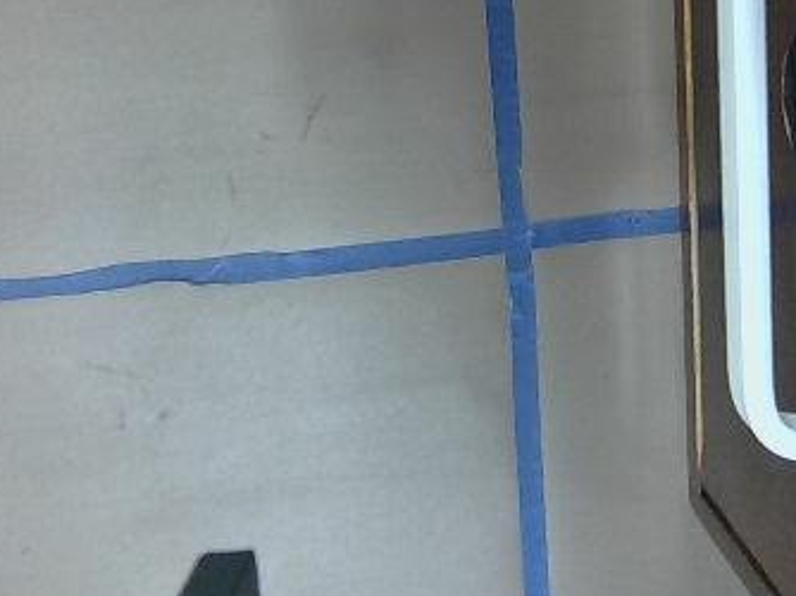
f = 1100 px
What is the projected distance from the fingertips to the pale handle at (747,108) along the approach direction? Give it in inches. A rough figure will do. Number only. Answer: 4
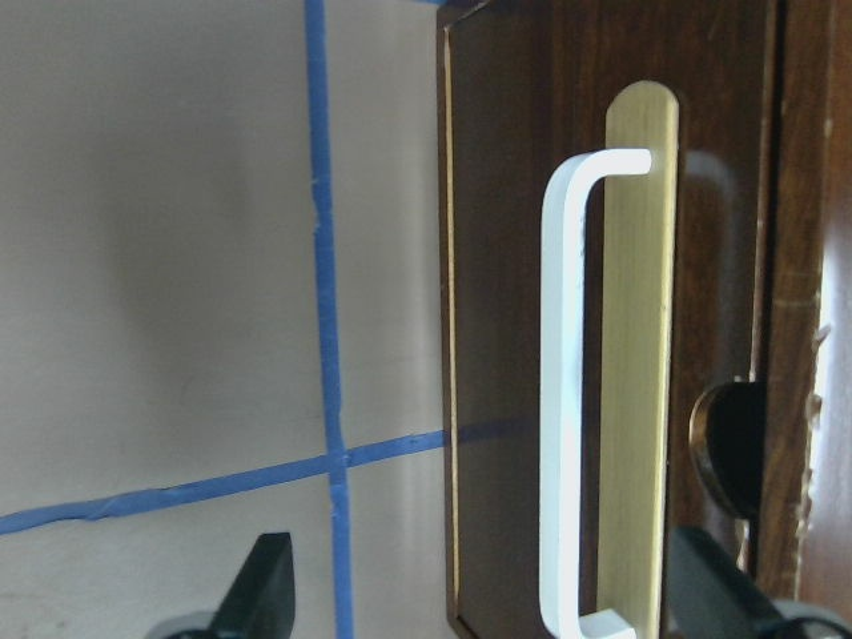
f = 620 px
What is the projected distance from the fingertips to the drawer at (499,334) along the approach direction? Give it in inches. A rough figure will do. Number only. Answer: 5
